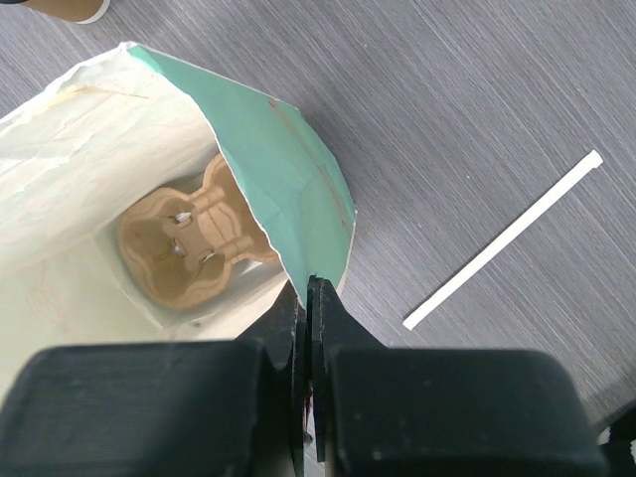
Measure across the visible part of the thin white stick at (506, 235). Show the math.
Real span ≈ 24.2 cm
Edge pixels: (404, 325), (598, 155)
Apparent span = √((598 - 404)² + (325 - 155)²) = 258 px
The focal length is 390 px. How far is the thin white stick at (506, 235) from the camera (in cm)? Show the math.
Depth = focal length × real span / apparent span = 390 × 24.2 / 258 = 36.6 cm
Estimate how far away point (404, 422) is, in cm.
3.1
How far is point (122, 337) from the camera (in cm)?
28.4
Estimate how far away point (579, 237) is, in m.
0.369
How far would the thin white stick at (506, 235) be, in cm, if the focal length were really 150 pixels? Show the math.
Depth = focal length × real span / apparent span = 150 × 24.2 / 258 = 14.1 cm
